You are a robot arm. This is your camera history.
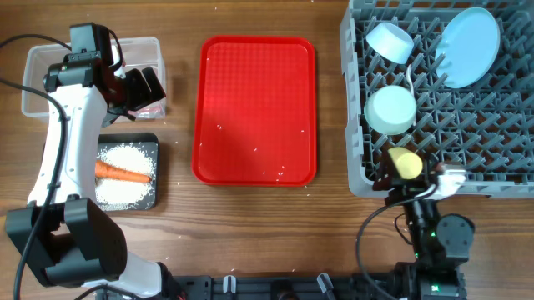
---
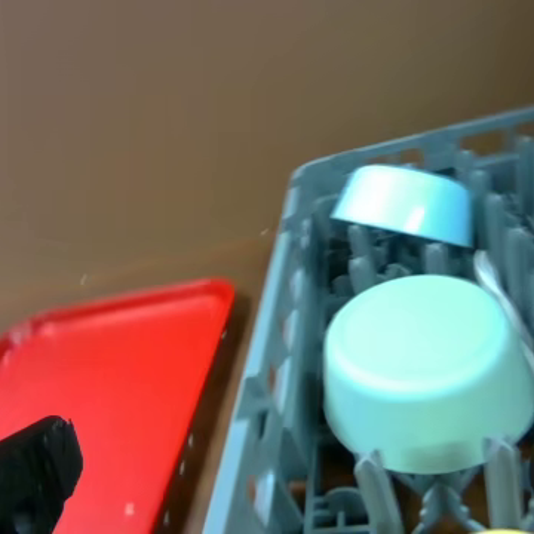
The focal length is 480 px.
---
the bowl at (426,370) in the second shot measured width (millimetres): 102
